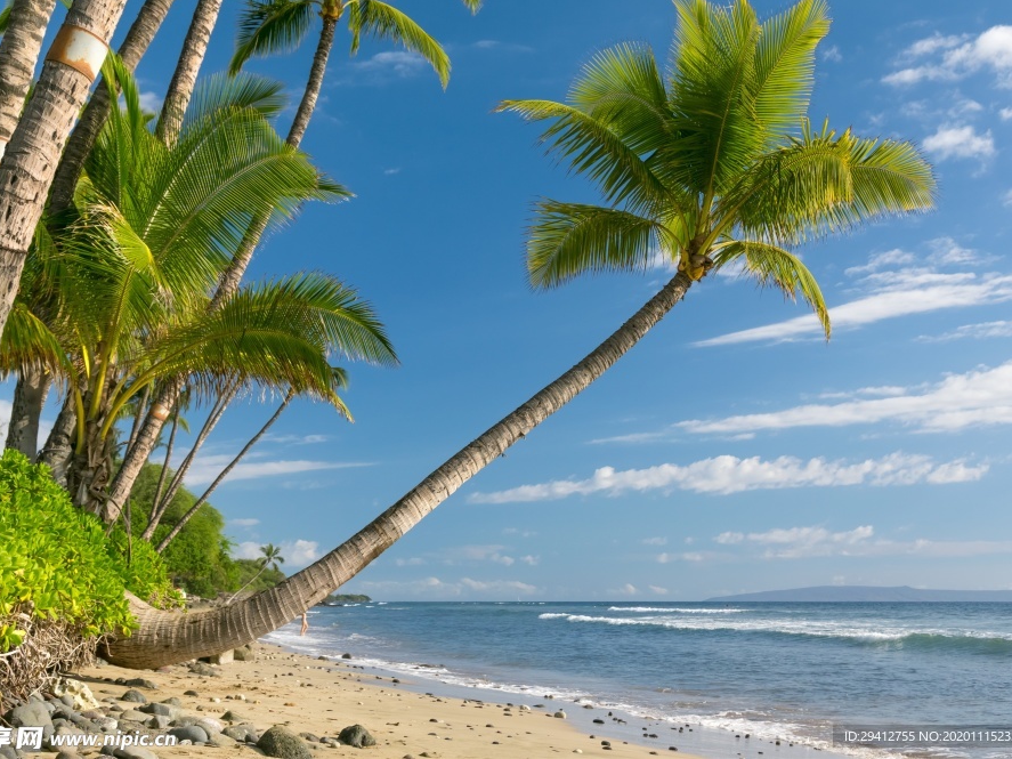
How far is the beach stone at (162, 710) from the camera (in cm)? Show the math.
Edge pixels: (141, 706), (179, 713)
Actual span ≈ 30.6 cm
Span in pixels = sqrt((179 - 141)^2 + (713 - 706)^2) = 39 px
Focal length ≈ 860 px
Depth = focal length * actual span / span in pixels = 860 * 30.6 / 39 = 674.8 cm
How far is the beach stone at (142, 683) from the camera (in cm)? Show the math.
Edge pixels: (122, 681), (157, 685)
Actual span ≈ 35.0 cm
Span in pixels = sqrt((157 - 122)^2 + (685 - 681)^2) = 35 px
Depth = focal length * actual span / span in pixels = 860 * 35.0 / 35 = 860.0 cm
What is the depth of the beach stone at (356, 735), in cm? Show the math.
Edge pixels: (339, 732), (376, 743)
Actual span ≈ 33.1 cm
Span in pixels = sqrt((376 - 339)^2 + (743 - 732)^2) = 39 px
Depth = focal length * actual span / span in pixels = 860 * 33.1 / 39 = 729.9 cm
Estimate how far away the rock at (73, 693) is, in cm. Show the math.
Edge pixels: (53, 679), (97, 708)
Actual span ≈ 40.7 cm
Span in pixels = sqrt((97 - 53)^2 + (708 - 679)^2) = 53 px
Depth = focal length * actual span / span in pixels = 860 * 40.7 / 53 = 660.4 cm
